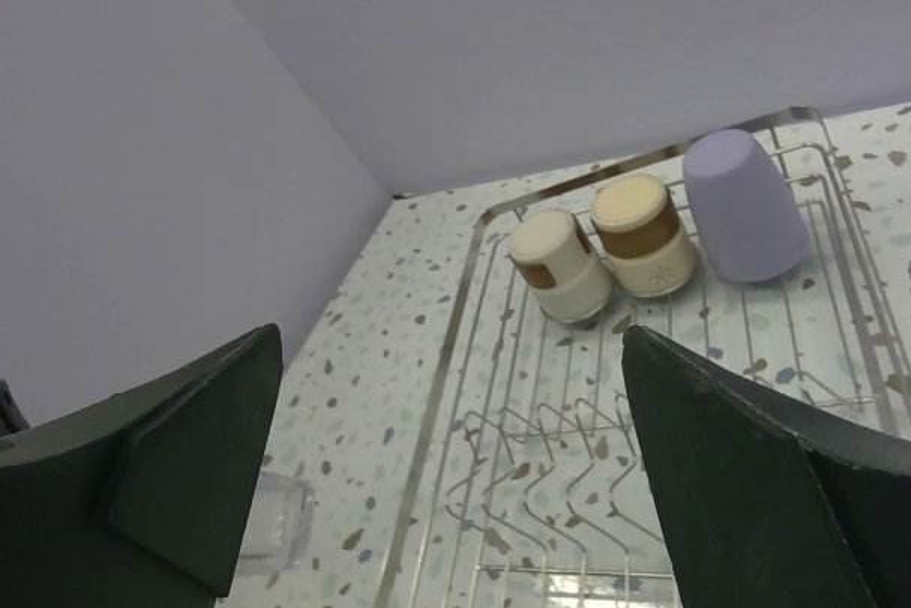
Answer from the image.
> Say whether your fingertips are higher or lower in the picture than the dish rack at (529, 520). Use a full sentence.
The fingertips are higher in the picture.
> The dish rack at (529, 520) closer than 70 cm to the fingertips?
Yep
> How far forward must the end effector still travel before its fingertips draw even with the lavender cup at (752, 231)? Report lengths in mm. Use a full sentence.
The forward offset of the lavender cup at (752, 231) from the gripper's fingertips along the tool axis is 221 mm.
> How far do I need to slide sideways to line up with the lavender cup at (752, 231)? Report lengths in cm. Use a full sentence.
Laterally, the lavender cup at (752, 231) lies away from the gripper tips by 22 cm to the right.
